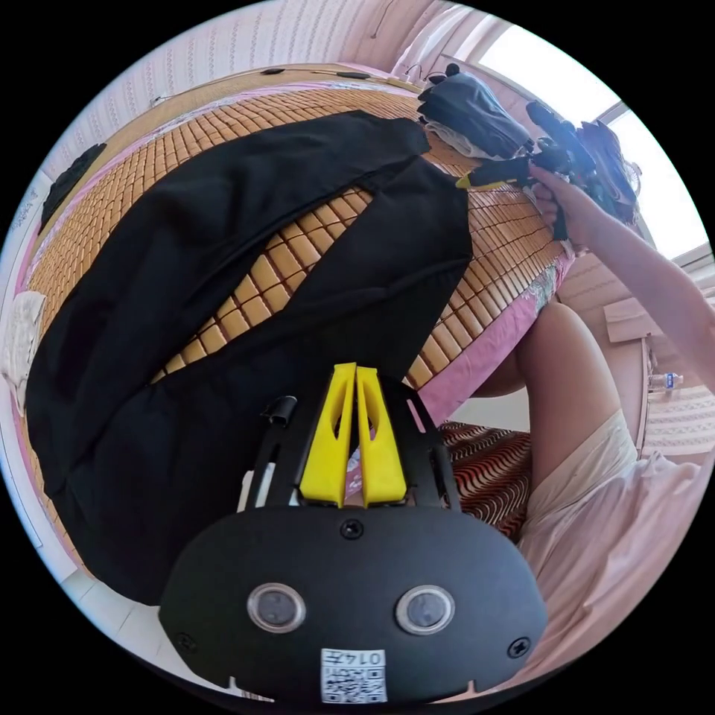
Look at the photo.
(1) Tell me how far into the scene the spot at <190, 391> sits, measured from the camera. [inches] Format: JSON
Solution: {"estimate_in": 7.0}
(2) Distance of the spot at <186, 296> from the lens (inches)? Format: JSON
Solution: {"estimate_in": 6.8}
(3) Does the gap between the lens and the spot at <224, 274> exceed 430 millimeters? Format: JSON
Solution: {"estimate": false}
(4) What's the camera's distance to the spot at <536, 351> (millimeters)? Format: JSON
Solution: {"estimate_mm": 367}
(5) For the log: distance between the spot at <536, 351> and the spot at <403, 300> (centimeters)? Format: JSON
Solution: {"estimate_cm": 36.6}
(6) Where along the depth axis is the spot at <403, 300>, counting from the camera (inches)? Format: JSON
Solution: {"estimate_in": 9.4}
